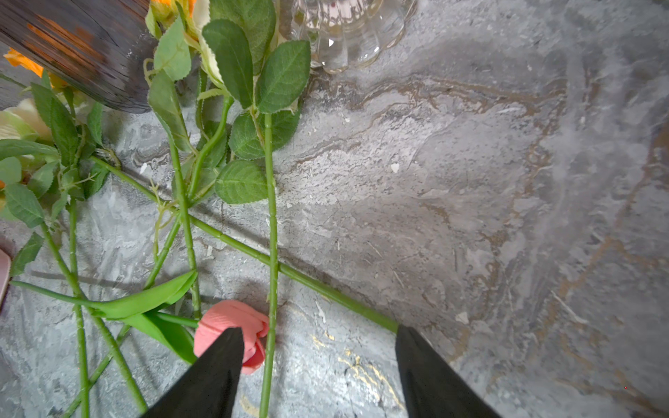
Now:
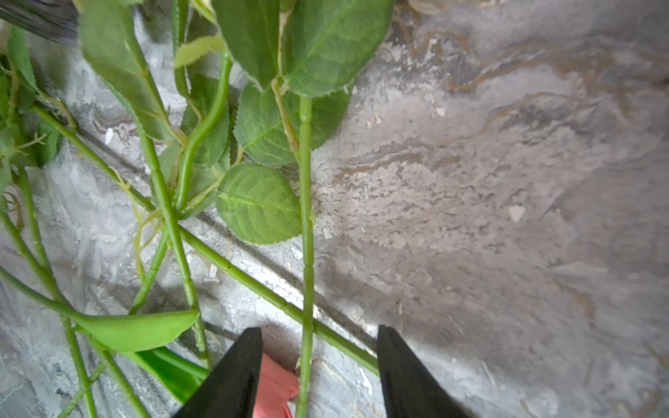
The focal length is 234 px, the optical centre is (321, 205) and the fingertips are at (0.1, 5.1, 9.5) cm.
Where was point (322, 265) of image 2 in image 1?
[286, 227]
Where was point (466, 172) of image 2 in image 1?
[365, 150]
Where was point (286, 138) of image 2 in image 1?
[259, 141]
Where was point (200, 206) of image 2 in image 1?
[204, 196]
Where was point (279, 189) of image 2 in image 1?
[255, 172]
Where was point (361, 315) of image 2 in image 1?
[313, 257]
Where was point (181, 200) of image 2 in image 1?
[191, 191]
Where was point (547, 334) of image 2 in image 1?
[427, 240]
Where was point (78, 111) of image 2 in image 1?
[124, 155]
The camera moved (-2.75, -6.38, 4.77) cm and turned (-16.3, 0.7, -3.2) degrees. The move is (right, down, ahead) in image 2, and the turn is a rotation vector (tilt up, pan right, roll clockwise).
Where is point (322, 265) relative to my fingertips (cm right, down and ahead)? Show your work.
Match in image 1: (286, 227)
Lens distortion: small
Without the rotation = (286, 227) rotated by (16.3, -0.7, 3.2) degrees = (283, 158)
Shift in y = 158 - 265 = -107 px
Pixels from centre = 158 - 205 = -47 px
Depth = (focal length * move down - pixels from centre * move ahead) / shift = (234 * (-6.38) - (-47) * 4.77) / (-107) = (-1492.92 - (-224.19)) / (-107) = -1268.73 / (-107) = 11.9 cm
Right of the camera: about 0.1 cm
Down from the camera: about 2.8 cm
From the fingertips = (right, down, depth) - fingertips = (0.1, 2.8, 11.9) - (0.1, 5.1, 9.5) = (0.0, -2.3, 2.4) cm
If I closed now, would that point be between the fingertips? no
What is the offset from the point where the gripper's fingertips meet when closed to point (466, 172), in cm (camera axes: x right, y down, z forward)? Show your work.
Match in image 1: (365, 150)
Lens distortion: small
Without the rotation = (365, 150) rotated by (16.3, -0.7, 3.2) degrees = (372, 76)
Shift in y = 76 - 172 = -96 px
Pixels from centre = 76 - 205 = -129 px
Depth = (focal length * move down - pixels from centre * move ahead) / shift = (234 * (-6.38) - (-129) * 4.77) / (-96) = (-1492.92 - (-615.33)) / (-96) = -877.59 / (-96) = 9.1 cm
Right of the camera = (x - centre x) * depth / focal length = (466 - 321) * 9.1 / 234 = 5.6 cm
Down from the camera = (y - centre y) * depth / focal length = (172 - 205) * 9.1 / 234 = -1.3 cm
From the fingertips = (right, down, depth) - fingertips = (5.6, -1.3, 9.1) - (0.1, 5.1, 9.5) = (5.5, -6.4, -0.4) cm
If I closed now, would that point be between the fingertips? no
